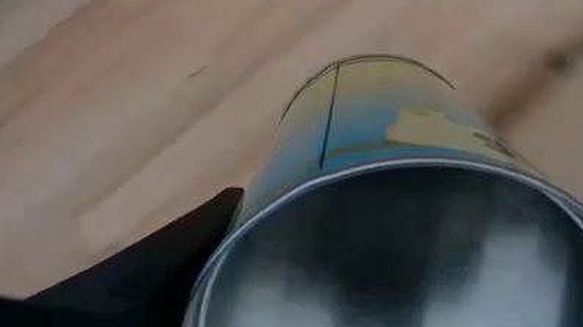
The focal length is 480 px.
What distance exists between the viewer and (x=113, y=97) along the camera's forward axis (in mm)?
288

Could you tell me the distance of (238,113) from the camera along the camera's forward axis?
0.293 meters

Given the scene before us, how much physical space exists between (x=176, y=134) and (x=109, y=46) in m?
0.063

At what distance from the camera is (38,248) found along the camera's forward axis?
0.290 m

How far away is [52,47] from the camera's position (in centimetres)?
28.4

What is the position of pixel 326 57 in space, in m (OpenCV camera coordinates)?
(0.023, -0.066, 0.294)

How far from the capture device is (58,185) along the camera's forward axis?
28.9cm

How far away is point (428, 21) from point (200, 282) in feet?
0.870

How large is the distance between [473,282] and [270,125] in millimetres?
209

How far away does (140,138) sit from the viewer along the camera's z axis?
29.0cm

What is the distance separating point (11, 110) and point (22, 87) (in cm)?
1.4

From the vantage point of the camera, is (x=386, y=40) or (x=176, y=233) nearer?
(x=176, y=233)

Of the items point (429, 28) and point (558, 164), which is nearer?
point (558, 164)

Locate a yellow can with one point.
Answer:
(404, 263)

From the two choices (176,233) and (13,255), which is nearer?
(176,233)

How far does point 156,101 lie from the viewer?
0.290 metres

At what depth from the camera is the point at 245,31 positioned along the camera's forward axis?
290 millimetres

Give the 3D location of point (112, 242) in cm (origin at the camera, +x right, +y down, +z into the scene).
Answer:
(-10.1, 4.5, 29.2)
